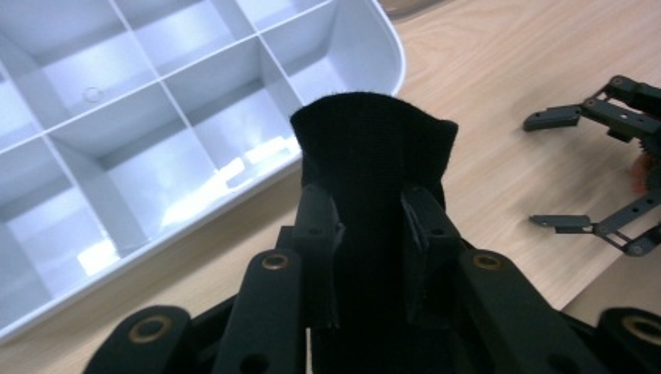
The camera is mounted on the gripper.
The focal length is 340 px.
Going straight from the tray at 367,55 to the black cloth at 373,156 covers 14.9 cm.
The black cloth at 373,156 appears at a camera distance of 9.5 cm.
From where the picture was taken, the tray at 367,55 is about 22.1 cm away.
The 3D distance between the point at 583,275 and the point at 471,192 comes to 12.7 cm.
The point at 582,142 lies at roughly 31.2 cm from the camera.
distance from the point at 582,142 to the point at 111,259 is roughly 39.5 cm
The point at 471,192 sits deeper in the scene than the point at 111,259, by 6.6 cm.
